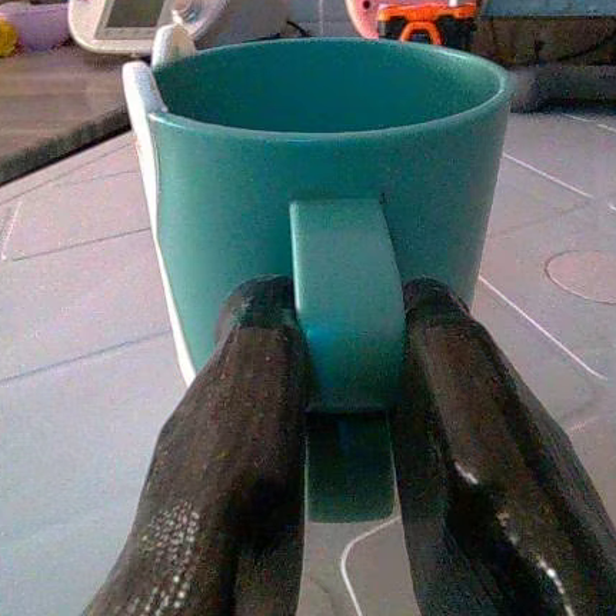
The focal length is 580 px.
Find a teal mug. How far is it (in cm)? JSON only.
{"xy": [330, 165], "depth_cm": 9.3}
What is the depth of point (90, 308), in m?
0.253
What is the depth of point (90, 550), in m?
0.151
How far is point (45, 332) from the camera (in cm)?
23.9
